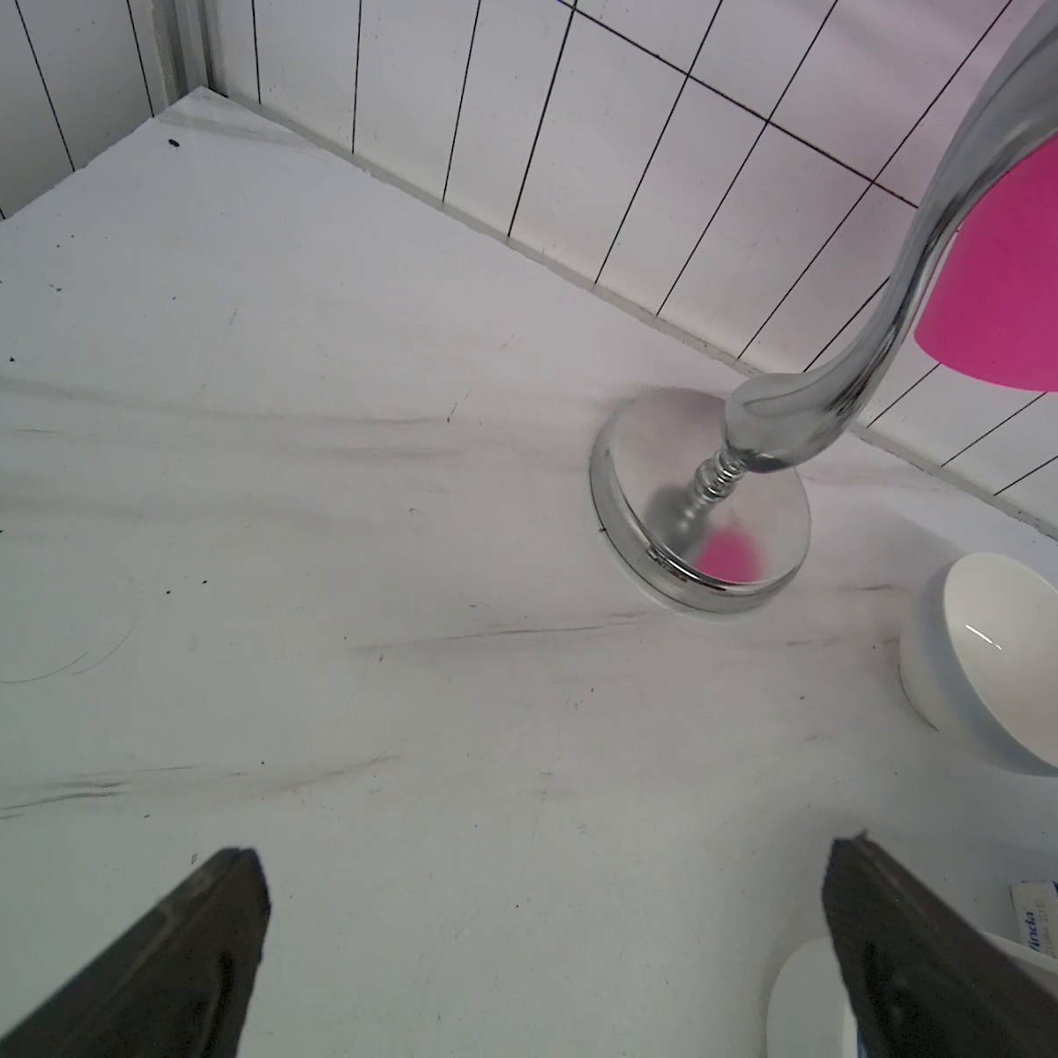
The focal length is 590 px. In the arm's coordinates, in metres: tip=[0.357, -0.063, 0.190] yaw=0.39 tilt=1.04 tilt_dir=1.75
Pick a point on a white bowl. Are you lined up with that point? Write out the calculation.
White bowl: pixel (1017, 677)
Where the gripper would land if lowered vertically: (374, 886)
Offset right in the image ≈ 0.378 m
Offset up in the image ≈ 0.107 m
Image right, in the arm's axes = (cos(yaw), sin(yaw)) = (cos(0.39), sin(0.39)) = (0.925, 0.380)
Image up, in the arm's axes = (-sin(yaw), cos(yaw)) = (-0.380, 0.925)
Move = offset right × image right + offset up × image up = 0.378 × (0.925, 0.380) + 0.107 × (-0.380, 0.925) = (0.309, 0.243) m
Target = tip + move = (0.357, -0.063) + (0.309, 0.243) = (0.666, 0.180) m
Distance to move = √(0.309² + 0.243²) = 0.393 m
Lined up (within 0.02 m)? 0.393 ≥ 0.02, so no
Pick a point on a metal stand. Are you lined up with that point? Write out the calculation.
Metal stand: pixel (703, 512)
Where the gripper would land if lowered vertically: (374, 886)
Offset right in the image ≈ 0.167 m
Offset up in the image ≈ 0.182 m
Image right, in the arm's axes = (cos(yaw), sin(yaw)) = (cos(0.39), sin(0.39)) = (0.925, 0.380)
Image up, in the arm's axes = (-sin(yaw), cos(yaw)) = (-0.380, 0.925)
Move = offset right × image right + offset up × image up = 0.167 × (0.925, 0.380) + 0.182 × (-0.380, 0.925) = (0.085, 0.232) m
Target = tip + move = (0.357, -0.063) + (0.085, 0.232) = (0.442, 0.169) m
Distance to move = √(0.085² + 0.232²) = 0.247 m
Lined up (within 0.02 m)? 0.247 ≥ 0.02, so no
